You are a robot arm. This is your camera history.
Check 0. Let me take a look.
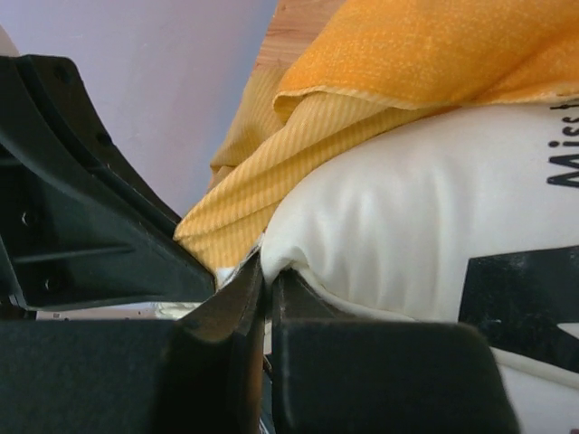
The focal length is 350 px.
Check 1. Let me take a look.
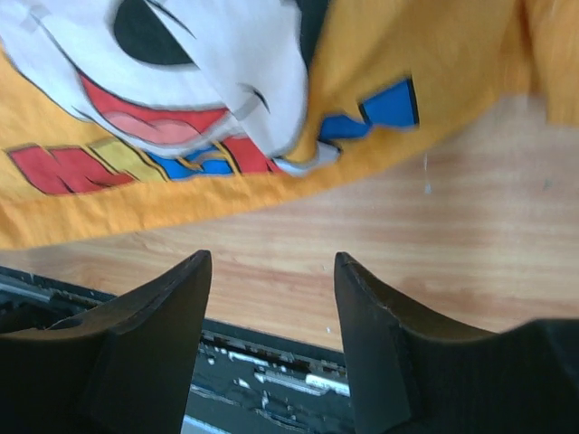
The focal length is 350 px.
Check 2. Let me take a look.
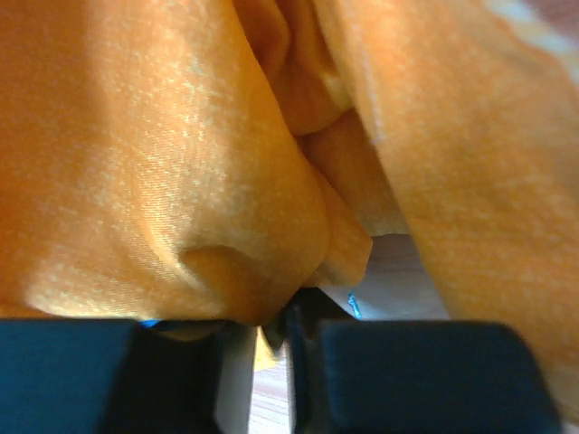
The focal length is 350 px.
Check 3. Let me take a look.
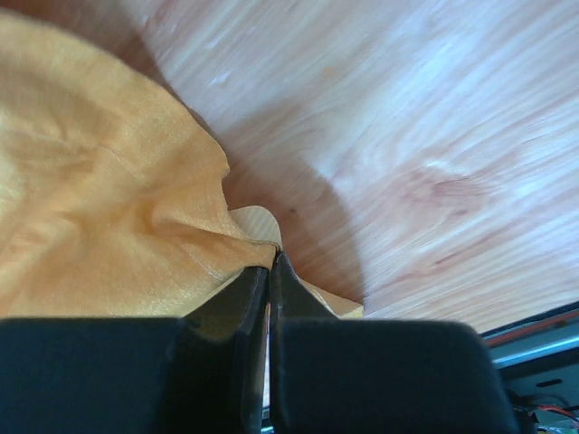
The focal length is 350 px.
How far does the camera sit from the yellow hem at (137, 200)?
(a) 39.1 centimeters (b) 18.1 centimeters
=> b
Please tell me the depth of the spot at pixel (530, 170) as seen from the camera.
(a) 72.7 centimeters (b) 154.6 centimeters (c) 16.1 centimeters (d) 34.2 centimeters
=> c
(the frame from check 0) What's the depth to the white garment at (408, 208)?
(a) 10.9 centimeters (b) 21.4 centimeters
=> a
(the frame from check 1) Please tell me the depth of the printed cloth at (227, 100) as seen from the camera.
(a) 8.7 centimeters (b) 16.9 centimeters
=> b
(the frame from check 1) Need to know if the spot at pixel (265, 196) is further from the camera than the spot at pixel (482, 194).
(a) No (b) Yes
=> b
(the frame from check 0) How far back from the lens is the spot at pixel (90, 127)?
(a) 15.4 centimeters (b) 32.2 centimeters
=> a
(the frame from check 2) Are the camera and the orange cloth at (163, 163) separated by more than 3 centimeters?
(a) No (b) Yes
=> b
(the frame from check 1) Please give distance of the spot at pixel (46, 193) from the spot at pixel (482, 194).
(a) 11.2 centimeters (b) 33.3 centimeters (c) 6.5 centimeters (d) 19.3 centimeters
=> b
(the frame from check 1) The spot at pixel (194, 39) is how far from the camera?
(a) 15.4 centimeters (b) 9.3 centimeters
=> a
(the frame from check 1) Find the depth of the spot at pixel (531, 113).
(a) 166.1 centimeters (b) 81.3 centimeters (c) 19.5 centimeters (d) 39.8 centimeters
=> c
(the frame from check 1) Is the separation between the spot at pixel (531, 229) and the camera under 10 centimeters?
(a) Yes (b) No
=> b
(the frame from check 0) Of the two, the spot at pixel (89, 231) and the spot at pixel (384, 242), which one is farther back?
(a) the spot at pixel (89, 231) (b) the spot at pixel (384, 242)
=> a
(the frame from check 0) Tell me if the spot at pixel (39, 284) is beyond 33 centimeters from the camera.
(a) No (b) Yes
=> a
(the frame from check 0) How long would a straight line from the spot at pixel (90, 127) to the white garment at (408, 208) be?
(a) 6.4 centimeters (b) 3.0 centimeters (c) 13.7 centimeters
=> c
